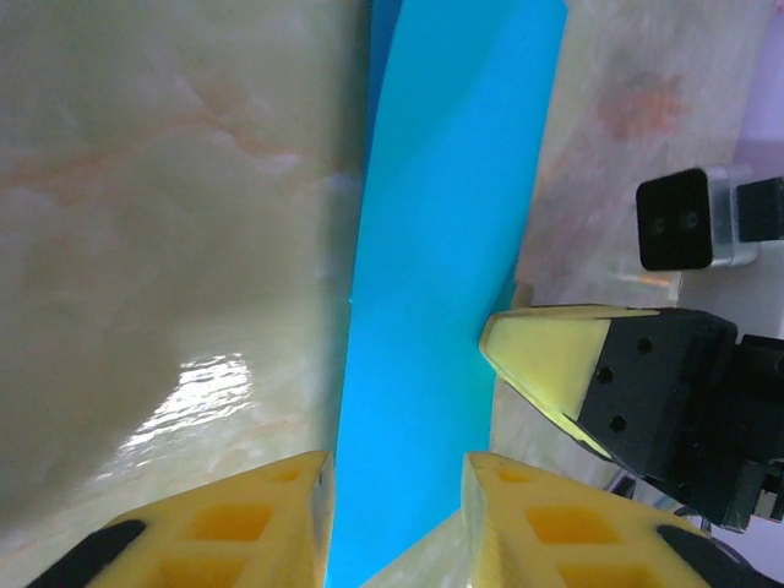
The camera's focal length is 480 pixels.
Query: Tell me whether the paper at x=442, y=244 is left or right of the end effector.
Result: right
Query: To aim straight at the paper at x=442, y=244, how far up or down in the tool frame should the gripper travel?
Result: 0.010 m up
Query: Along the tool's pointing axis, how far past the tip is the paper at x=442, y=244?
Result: about 0.076 m
